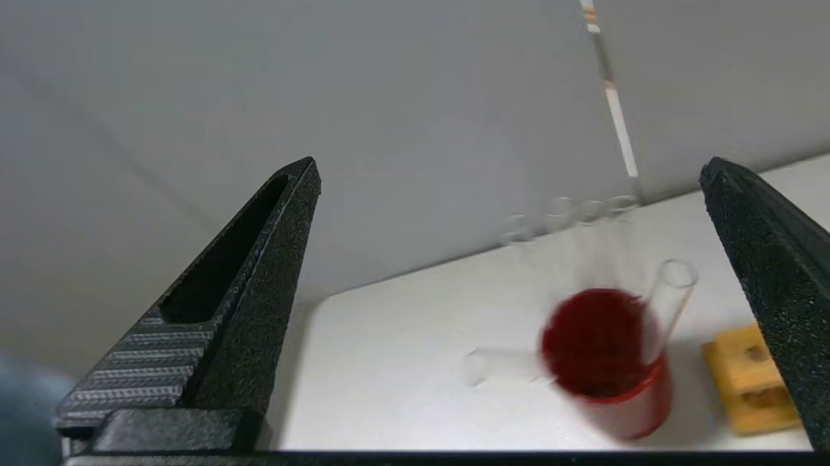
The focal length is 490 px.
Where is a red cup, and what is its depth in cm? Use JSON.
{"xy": [599, 369], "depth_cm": 35.7}
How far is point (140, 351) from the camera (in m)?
0.069
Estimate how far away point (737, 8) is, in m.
0.360
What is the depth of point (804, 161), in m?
0.456
